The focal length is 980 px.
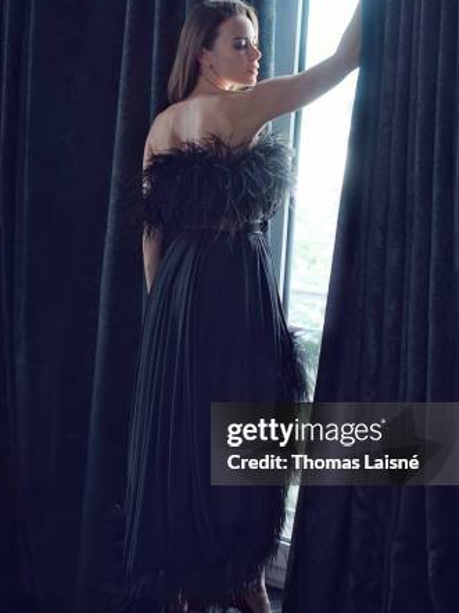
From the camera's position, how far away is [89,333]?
253cm

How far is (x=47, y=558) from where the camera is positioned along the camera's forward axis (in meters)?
2.48

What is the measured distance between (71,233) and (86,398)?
0.43 meters

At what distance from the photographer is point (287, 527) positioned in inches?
107

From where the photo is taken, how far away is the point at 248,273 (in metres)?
2.07

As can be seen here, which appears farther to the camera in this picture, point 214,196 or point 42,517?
point 42,517

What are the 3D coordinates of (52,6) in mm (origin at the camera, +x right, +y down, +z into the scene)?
(-449, -760, 2471)

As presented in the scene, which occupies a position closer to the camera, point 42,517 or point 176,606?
point 176,606

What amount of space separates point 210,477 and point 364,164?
0.74 m

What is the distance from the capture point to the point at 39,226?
97.8 inches

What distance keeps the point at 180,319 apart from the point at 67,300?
0.55 metres

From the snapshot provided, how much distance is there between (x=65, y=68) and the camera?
8.16ft

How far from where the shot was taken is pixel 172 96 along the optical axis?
7.08ft

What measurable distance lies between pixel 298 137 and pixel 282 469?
0.95 metres

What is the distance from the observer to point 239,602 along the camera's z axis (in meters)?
2.24

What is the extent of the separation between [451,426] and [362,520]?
0.96 feet

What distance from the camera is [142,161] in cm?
242

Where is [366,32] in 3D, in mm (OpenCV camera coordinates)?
(282, -562, 1996)

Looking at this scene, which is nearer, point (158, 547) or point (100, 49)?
point (158, 547)

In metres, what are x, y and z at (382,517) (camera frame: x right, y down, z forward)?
(0.32, 0.44, 2.02)

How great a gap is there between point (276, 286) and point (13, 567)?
94 centimetres
